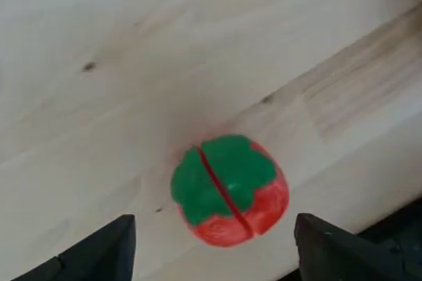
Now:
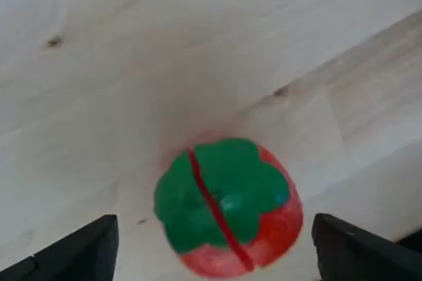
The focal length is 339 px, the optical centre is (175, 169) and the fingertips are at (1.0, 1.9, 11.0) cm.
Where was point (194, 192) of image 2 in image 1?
[204, 177]
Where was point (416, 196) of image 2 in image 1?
[387, 181]
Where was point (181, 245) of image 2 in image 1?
[195, 218]
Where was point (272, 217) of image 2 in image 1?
[264, 192]
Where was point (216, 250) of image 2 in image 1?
[223, 219]
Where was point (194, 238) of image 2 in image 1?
[206, 211]
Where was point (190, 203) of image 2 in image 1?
[201, 185]
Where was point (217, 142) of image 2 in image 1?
[218, 139]
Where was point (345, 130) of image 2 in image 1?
[321, 127]
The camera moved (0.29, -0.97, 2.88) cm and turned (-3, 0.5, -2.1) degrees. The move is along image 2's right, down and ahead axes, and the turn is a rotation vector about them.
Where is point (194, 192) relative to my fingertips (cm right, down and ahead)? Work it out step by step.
Same point in image 1: (204, 177)
Lens distortion: small
With the camera's turn undone = (204, 177) rotated by (3, -0.5, 2.1) degrees = (201, 160)
Parallax in y = 160 - 192 = -32 px
Pixels from centre = 160 - 169 = -9 px
Depth = (focal length * move down - pixels from centre * move ahead) / parallax = (339 * (-0.97) - (-9) * 2.88) / (-32) = (-328.83 - (-25.92)) / (-32) = -302.91 / (-32) = 9.5 cm
Right of the camera = (x - centre x) * depth / focal length = (194 - 175) * 9.5 / 339 = 0.5 cm
Down from the camera = (y - centre y) * depth / focal length = (192 - 169) * 9.5 / 339 = 0.6 cm
From the fingertips = (right, down, depth) - fingertips = (0.5, 0.6, 9.5) - (1.0, 1.9, 11.0) = (-0.5, -1.3, -1.5) cm
If I closed now, would that point be between the fingertips? maybe
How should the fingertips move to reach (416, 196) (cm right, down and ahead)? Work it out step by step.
Same point in image 1: (387, 181)
Lens distortion: small
With the camera's turn undone = (387, 181) rotated by (3, -0.5, 2.1) degrees = (382, 171)
Parallax in x = 382 - 416 = -34 px
Pixels from centre = 382 - 175 = 207 px
Depth = (focal length * move right - pixels from centre * move ahead) / parallax = (339 * 0.29 - 207 * 2.88) / (-34) = (98.31 - 596.16) / (-34) = -497.85 / (-34) = 14.6 cm
Right of the camera = (x - centre x) * depth / focal length = (416 - 175) * 14.6 / 339 = 10.4 cm
Down from the camera = (y - centre y) * depth / focal length = (196 - 169) * 14.6 / 339 = 1.2 cm
From the fingertips = (right, down, depth) - fingertips = (10.4, 1.2, 14.6) - (1.0, 1.9, 11.0) = (9.4, -0.7, 3.6) cm
If I closed now, would that point be between the fingertips? no
